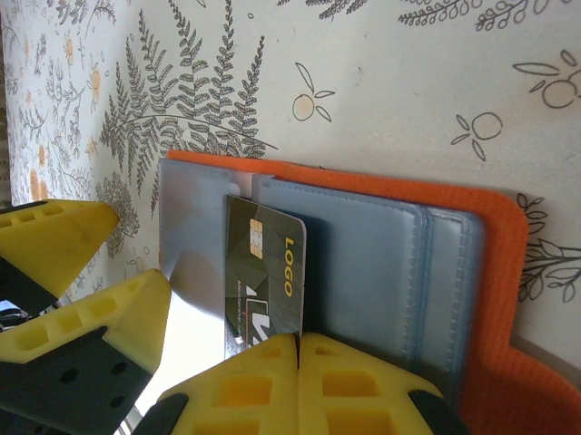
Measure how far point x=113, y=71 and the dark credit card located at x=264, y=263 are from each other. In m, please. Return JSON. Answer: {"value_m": 0.168}
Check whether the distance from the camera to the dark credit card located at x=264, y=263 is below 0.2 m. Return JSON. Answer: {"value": true}
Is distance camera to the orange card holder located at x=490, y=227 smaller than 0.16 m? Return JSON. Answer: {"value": true}
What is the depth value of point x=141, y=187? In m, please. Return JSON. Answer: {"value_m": 0.191}
